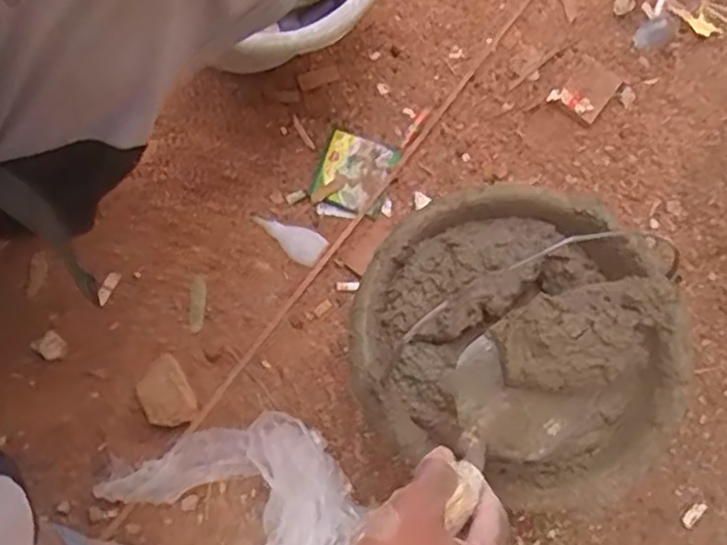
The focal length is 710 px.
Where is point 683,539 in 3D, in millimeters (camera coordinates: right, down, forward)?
(309, 258, 683)

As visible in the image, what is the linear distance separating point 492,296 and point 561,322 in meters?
0.11

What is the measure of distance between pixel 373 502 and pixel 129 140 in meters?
0.40

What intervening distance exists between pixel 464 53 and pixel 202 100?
299mm

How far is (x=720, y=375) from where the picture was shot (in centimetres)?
72.7

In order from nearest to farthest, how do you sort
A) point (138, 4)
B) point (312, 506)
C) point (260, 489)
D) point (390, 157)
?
point (138, 4)
point (312, 506)
point (260, 489)
point (390, 157)

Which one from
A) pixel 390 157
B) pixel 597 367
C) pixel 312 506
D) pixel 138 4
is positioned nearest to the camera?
pixel 138 4

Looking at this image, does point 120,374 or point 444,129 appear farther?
point 444,129

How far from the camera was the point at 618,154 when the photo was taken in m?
0.78

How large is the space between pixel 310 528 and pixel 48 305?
33.6 centimetres

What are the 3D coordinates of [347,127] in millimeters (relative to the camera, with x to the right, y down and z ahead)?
(-18, -158, 774)

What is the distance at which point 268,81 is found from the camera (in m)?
0.77

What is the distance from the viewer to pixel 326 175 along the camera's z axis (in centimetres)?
75.3

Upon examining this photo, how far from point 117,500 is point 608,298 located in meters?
0.47

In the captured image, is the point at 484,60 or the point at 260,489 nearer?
the point at 260,489

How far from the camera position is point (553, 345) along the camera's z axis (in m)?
0.45

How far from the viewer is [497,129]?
78.2cm

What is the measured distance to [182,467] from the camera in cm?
64.2

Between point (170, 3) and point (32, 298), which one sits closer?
point (170, 3)

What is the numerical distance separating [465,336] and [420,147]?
0.924 ft

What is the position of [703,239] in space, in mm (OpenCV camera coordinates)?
(361, -35, 751)

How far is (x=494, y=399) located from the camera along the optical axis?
1.548 ft

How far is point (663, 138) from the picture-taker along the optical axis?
2.600 feet
